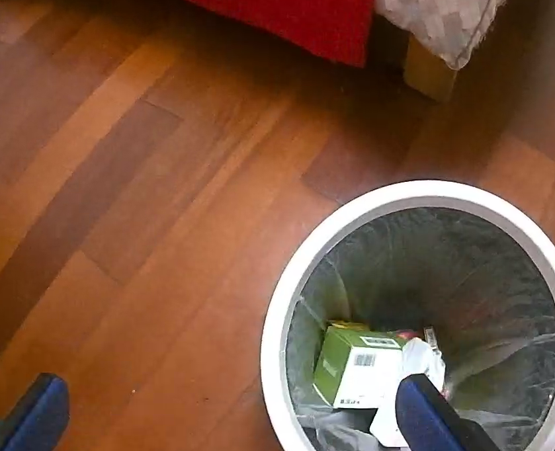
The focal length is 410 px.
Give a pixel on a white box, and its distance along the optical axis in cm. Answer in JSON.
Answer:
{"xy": [416, 364], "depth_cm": 36.7}

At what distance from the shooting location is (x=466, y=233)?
31.1cm

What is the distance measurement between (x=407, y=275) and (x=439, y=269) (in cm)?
3.5

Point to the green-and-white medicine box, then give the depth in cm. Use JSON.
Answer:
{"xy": [350, 364], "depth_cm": 37.0}

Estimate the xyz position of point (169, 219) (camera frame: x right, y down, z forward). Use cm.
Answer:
(-16.8, -1.1, 61.8)

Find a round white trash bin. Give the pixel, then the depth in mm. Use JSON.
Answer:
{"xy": [426, 202], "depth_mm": 294}

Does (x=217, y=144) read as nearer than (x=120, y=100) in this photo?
Yes

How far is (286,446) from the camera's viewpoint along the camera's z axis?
0.237 metres

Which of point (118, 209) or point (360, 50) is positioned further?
point (118, 209)

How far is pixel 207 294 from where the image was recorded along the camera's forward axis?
0.563 meters

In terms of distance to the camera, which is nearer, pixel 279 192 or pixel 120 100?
pixel 279 192

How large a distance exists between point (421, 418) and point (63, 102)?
2.919ft

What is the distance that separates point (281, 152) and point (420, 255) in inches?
13.53

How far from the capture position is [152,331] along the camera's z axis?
0.549 metres

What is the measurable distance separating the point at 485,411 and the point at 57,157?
2.600ft

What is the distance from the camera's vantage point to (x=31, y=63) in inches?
33.09

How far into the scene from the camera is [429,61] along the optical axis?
0.587 metres

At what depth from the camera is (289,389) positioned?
0.878 feet

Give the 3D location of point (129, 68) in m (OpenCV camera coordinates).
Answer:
(-0.300, -0.336, 0.769)

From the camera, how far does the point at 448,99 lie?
25.58 inches
